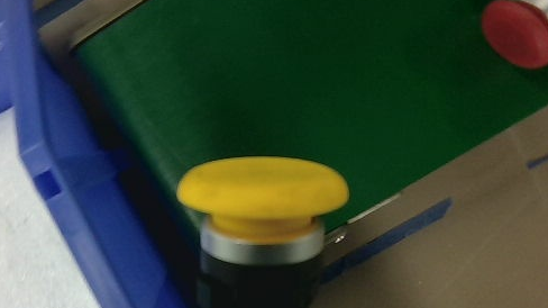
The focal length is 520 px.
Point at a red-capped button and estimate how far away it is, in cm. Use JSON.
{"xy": [518, 30], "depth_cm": 22.3}
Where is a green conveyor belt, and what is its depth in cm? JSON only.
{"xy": [338, 53], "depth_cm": 24.8}
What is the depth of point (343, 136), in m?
0.25
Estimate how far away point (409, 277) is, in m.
0.34
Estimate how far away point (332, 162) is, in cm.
25.5
